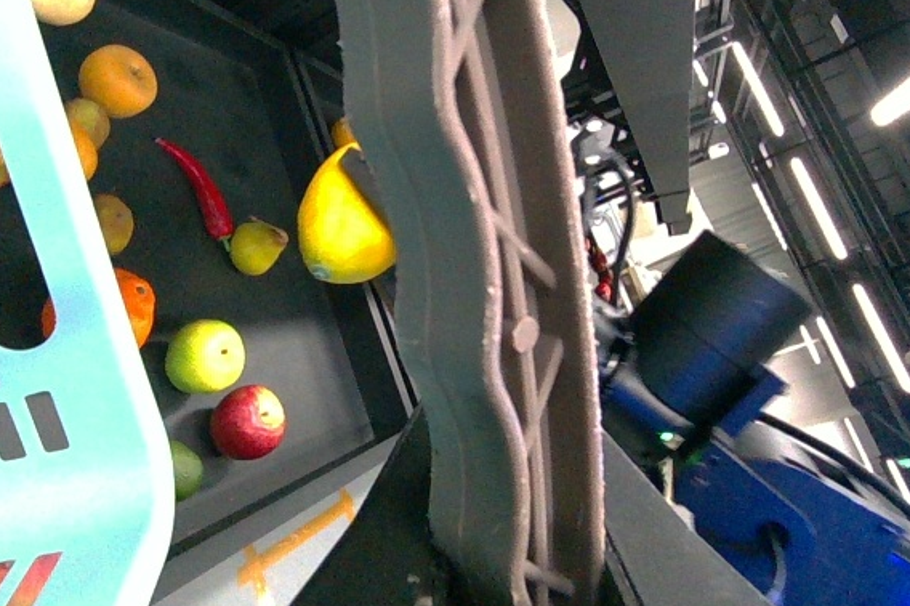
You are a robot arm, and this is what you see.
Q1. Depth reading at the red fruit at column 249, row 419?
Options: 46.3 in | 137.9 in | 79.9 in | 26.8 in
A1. 26.8 in

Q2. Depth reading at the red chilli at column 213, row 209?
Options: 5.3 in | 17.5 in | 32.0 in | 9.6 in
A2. 32.0 in

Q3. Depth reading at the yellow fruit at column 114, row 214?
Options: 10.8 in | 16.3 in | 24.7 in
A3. 24.7 in

